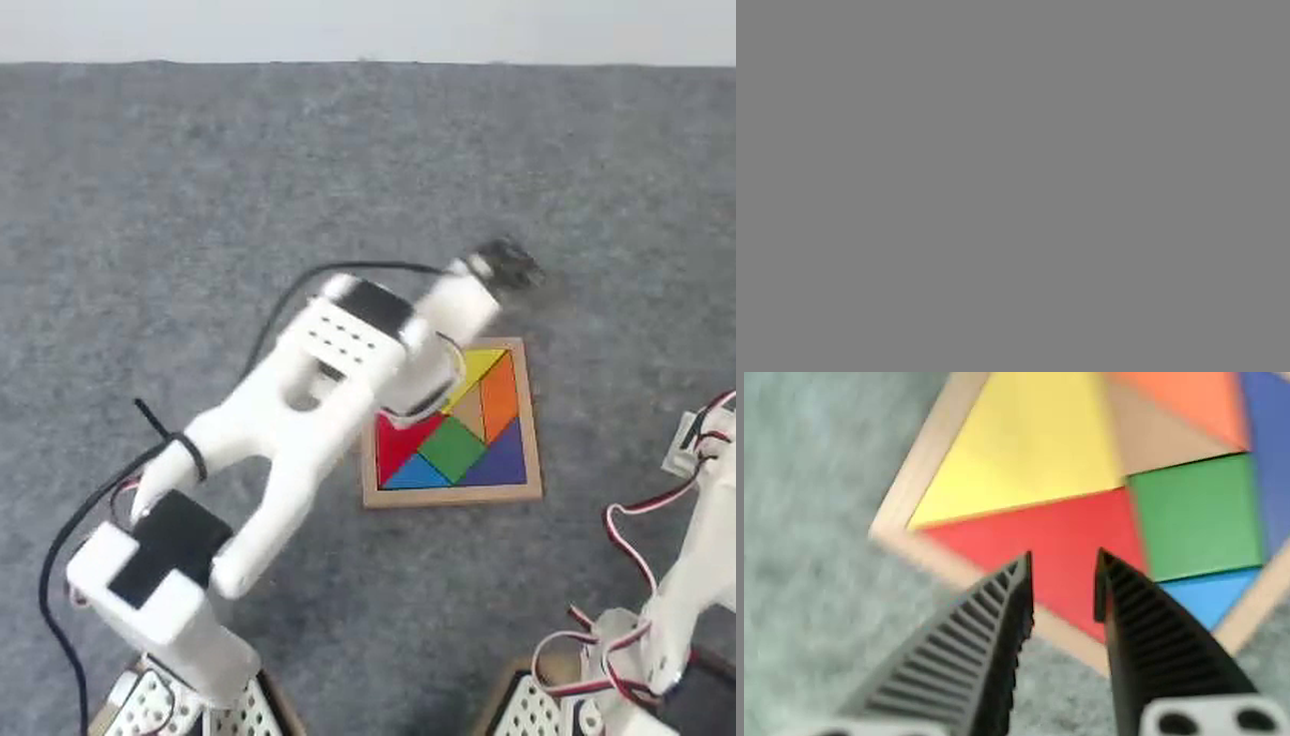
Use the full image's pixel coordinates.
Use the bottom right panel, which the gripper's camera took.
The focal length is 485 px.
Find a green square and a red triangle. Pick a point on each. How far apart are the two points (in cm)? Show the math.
Green square: pixel (1199, 514), depth ≈ 14.1 cm
Red triangle: pixel (1055, 541), depth ≈ 14.8 cm
Difference in the image plane ≈ 4.3 cm
Depth difference = 14.8 − 14.1 = 0.7 cm
Distance = √(difference in the image plane² + depth difference²) = √(4.3² + 0.7²) = 4.4 cm
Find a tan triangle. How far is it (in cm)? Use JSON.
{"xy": [1156, 434], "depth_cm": 13.5}
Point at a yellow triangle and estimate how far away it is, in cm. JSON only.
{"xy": [1022, 429], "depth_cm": 13.7}
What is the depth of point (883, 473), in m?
0.157
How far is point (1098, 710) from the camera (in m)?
0.173
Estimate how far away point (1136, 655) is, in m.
0.091
